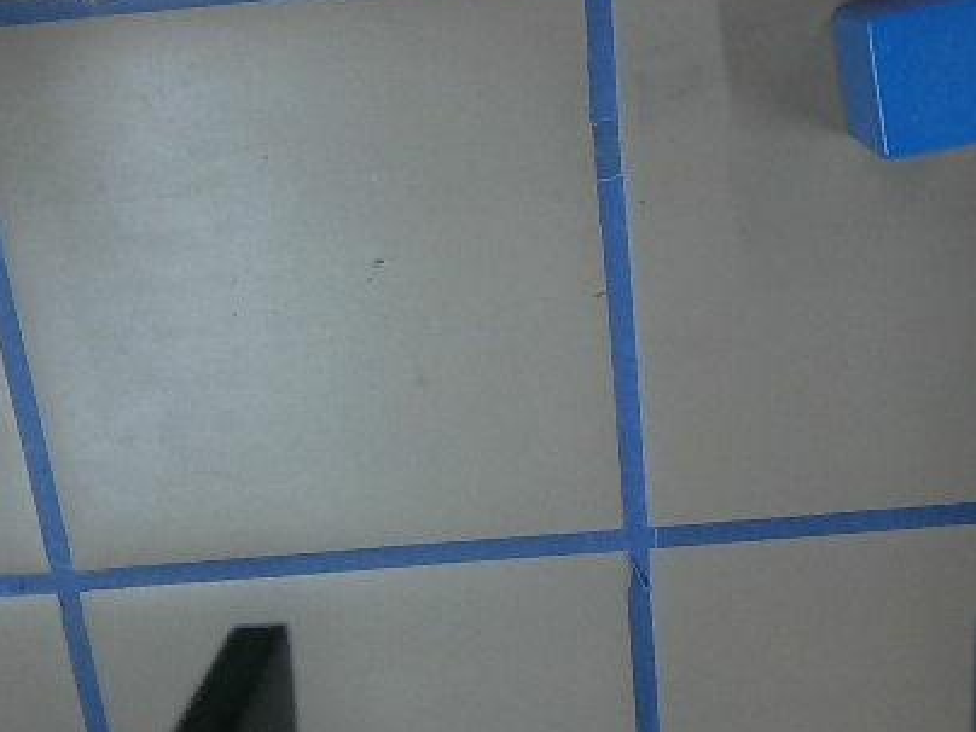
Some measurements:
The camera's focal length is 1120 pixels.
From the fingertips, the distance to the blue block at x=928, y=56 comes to 11 in.
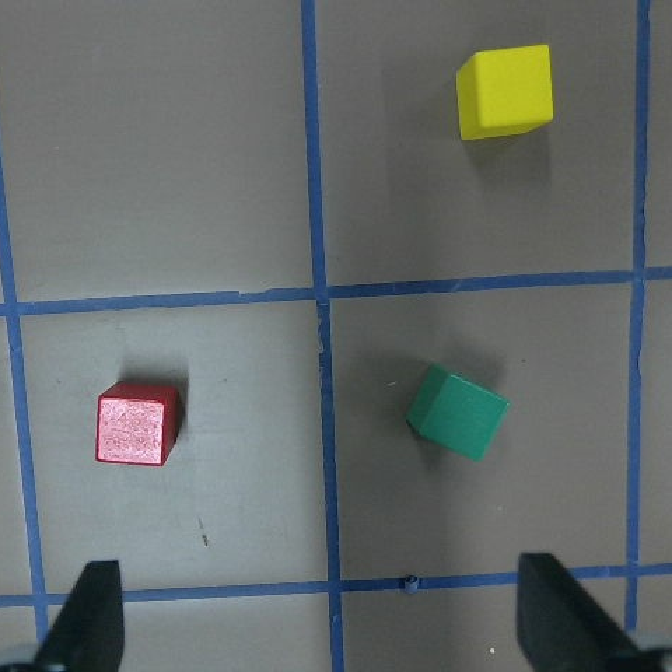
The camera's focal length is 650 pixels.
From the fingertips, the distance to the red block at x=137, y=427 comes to 13 in.
